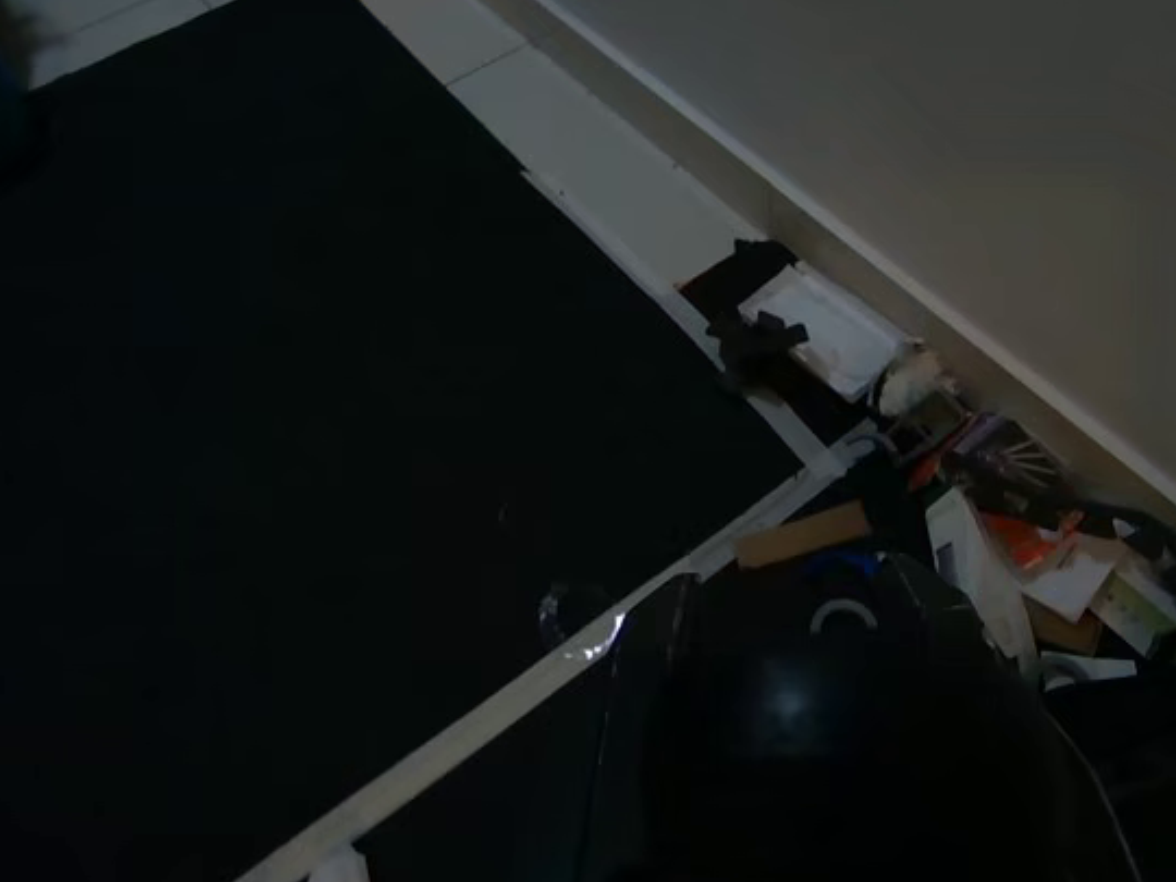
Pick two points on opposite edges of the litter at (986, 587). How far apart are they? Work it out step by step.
Actual span: about 16.3 cm
Edges: (932, 503), (1035, 662)
Apparent span = sqrt((1035 - 932)^2 + (662 - 503)^2) = 189 px
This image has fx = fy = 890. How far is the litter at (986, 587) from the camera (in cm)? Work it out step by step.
Distance from the camera = focal length * actual span / apparent span = 890 * 16.3 / 189 = 76.8 cm
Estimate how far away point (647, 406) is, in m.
0.968
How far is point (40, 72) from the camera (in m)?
1.360
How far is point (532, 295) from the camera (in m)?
1.062
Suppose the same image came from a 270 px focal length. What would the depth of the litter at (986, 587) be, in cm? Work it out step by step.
Distance from the camera = focal length * actual span / apparent span = 270 * 16.3 / 189 = 23.3 cm
